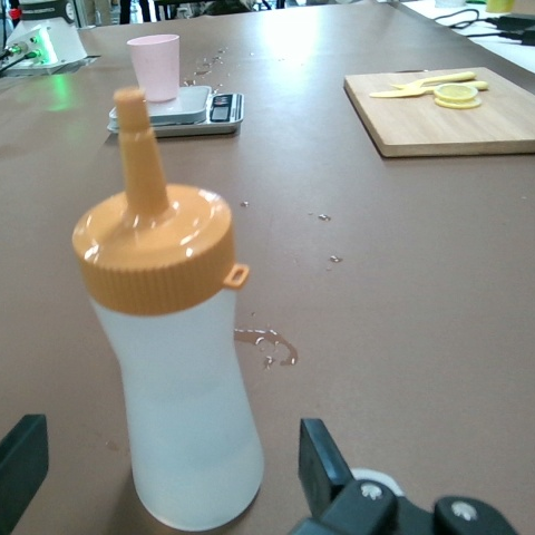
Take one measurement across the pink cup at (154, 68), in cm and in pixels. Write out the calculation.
True size ≈ 6.6 cm
Edge pixels: (134, 68), (178, 68)
Size in the image = 178 − 134 = 44 px
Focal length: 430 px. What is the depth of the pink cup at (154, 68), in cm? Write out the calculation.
Depth = focal length × true size ÷ size in the image = 430 × 6.6 ÷ 44 = 64.5 cm
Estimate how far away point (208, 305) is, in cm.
13.9
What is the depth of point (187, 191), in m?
0.148
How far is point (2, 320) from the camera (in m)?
0.348
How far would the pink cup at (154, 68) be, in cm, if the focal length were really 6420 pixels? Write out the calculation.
Depth = focal length × true size ÷ size in the image = 6420 × 6.6 ÷ 44 = 963.0 cm
